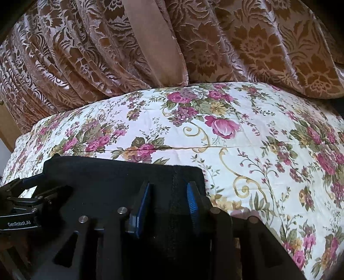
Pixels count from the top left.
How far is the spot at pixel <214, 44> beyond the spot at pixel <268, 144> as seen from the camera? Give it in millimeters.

approximately 94 mm

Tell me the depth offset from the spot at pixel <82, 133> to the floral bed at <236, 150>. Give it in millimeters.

approximately -93 mm

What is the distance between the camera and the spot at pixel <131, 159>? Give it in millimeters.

approximately 204 mm

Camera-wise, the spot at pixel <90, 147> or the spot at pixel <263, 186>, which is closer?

the spot at pixel <263, 186>

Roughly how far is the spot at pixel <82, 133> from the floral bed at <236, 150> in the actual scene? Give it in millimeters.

approximately 338 mm

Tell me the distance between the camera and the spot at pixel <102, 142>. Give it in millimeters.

approximately 240 mm

